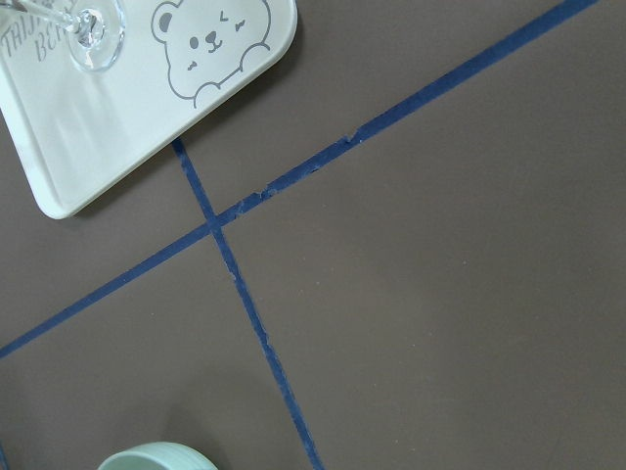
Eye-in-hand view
Input: If I'm looking through this camera, how far away is the spot at (345,267), in cm?
Output: approx. 32.0 centimeters
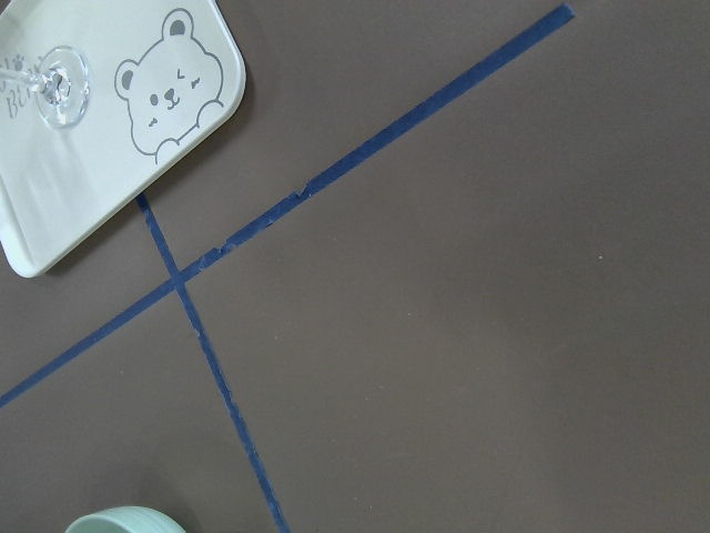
Input: If I'm looking through this camera, how far away is the spot at (214,481), in cm?
Output: approx. 40.5 centimeters
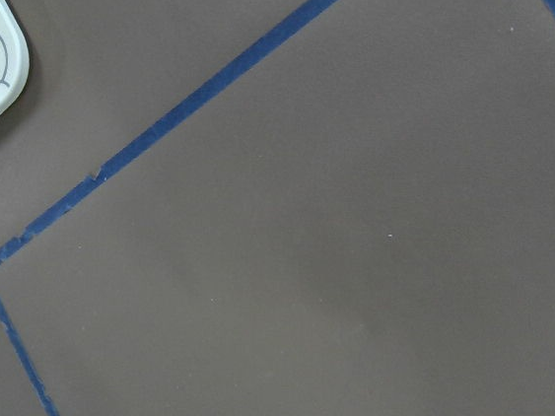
Input: If I'm looking through this camera, how far away is the spot at (432,16), in cm?
Output: approx. 22.3 centimeters
